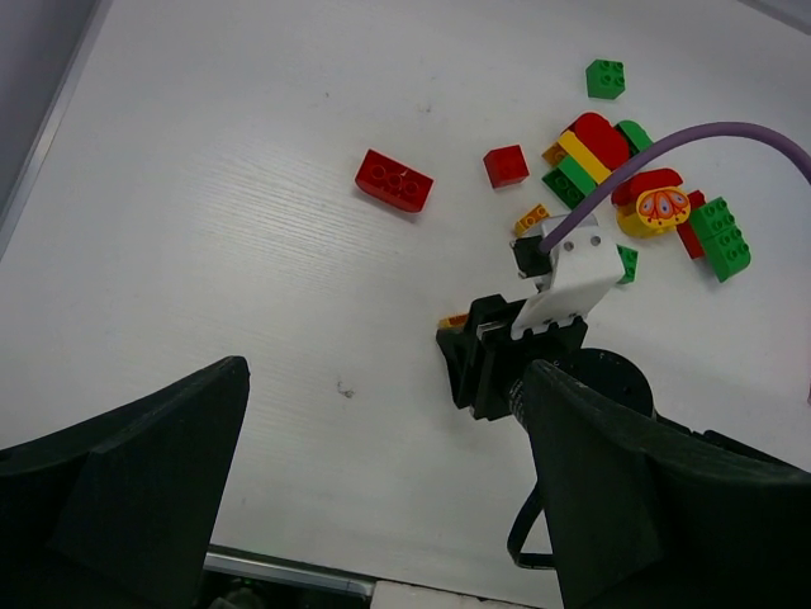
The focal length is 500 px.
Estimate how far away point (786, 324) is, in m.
0.53
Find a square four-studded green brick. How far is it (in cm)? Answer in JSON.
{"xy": [603, 75], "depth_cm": 49.3}
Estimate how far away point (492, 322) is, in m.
0.32
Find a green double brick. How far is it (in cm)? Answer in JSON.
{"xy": [567, 180], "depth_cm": 46.4}
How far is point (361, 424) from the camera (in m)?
0.42
